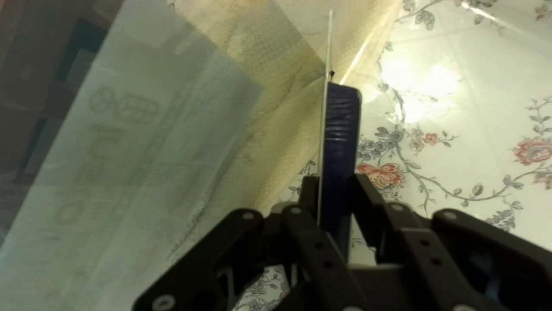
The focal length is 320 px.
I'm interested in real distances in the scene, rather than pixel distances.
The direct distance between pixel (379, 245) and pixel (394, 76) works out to 17.5 centimetres.
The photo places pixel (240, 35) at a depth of 22.7 centimetres.
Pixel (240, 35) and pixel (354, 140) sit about 12.3 centimetres from each other.
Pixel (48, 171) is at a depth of 8.6 centimetres.
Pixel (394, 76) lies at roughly 25.7 centimetres from the camera.
